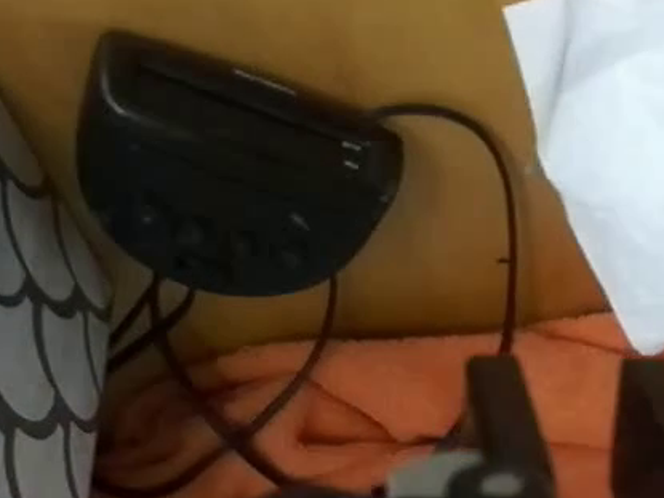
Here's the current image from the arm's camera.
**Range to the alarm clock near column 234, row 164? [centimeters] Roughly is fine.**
35 cm

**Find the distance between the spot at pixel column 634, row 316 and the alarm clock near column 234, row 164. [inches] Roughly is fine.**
6 in

